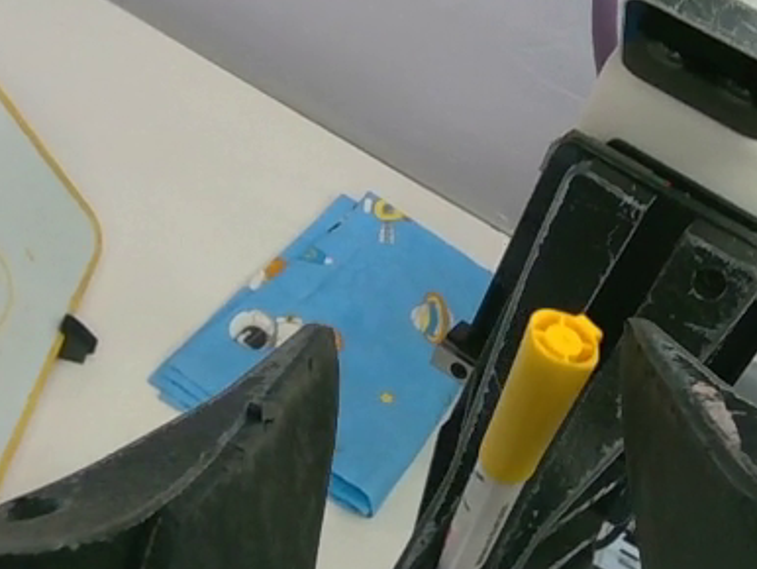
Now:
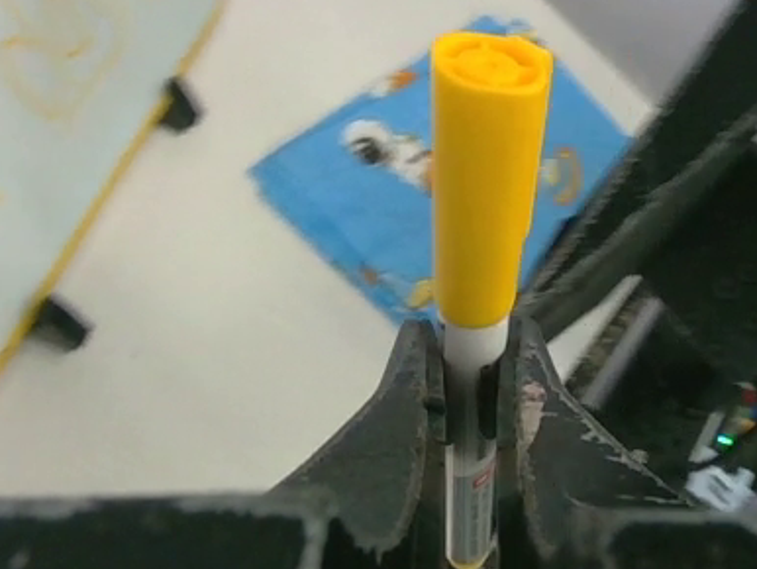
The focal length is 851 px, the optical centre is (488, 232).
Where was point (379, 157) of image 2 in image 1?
[265, 341]
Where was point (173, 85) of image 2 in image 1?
[66, 322]
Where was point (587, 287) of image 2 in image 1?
moved
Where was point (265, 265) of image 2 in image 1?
hidden
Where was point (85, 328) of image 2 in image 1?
hidden
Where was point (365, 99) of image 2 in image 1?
[244, 292]
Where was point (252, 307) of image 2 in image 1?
hidden
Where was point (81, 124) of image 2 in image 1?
out of view
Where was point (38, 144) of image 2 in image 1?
out of view
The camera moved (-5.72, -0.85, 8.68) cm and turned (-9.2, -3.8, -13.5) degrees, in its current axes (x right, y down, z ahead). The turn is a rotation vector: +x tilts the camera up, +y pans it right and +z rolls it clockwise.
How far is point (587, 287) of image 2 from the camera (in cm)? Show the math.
Same point in image 1: it moved, so can't triangulate
Depth by eye ≈ 17.3 cm
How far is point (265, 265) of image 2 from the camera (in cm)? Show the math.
Same point in image 1: hidden, so can't triangulate
Depth by eye ≈ 49.1 cm
